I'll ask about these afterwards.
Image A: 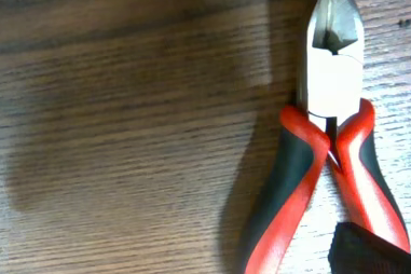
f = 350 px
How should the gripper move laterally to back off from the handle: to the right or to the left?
Left.
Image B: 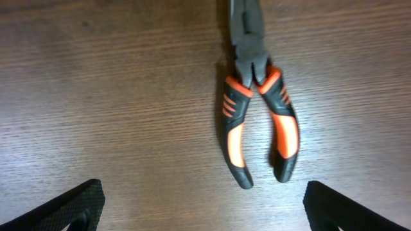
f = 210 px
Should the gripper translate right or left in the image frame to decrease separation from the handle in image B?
Right.
